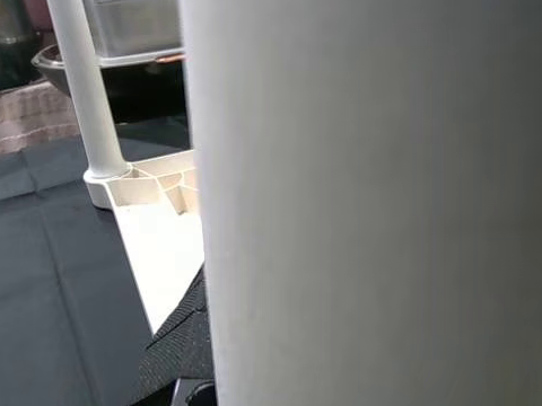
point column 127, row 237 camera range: 41.0 cm
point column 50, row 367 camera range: 31.9 cm
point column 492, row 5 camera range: 3.8 cm
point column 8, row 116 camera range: 99.5 cm
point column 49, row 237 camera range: 46.2 cm
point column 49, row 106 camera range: 103.0 cm
